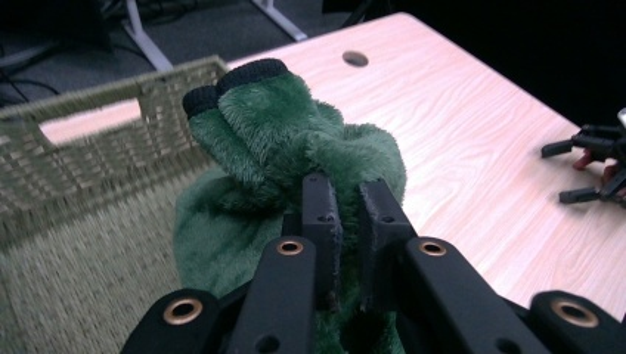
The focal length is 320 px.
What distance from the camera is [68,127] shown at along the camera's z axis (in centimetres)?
38.6

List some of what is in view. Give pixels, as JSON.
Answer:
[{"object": "green plush garment", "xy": [296, 139]}]

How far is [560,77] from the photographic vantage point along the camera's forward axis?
105.5 cm

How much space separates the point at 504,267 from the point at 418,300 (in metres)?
0.387

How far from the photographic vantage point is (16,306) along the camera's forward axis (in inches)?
10.67

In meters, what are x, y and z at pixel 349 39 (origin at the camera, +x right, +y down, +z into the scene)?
(0.070, -0.270, 0.624)

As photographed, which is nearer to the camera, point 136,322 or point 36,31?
point 136,322

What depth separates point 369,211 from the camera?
0.086 m

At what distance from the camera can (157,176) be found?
0.367 metres

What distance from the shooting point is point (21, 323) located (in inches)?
10.40

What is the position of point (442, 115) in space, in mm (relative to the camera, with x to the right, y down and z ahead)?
(214, -102, 531)

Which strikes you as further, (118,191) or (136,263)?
(118,191)

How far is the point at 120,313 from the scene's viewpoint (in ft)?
0.922

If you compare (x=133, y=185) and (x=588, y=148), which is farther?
(x=588, y=148)

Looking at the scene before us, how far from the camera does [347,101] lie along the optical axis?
511 millimetres

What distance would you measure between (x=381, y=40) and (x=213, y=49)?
1.207 meters

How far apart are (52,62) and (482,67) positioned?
1633 millimetres
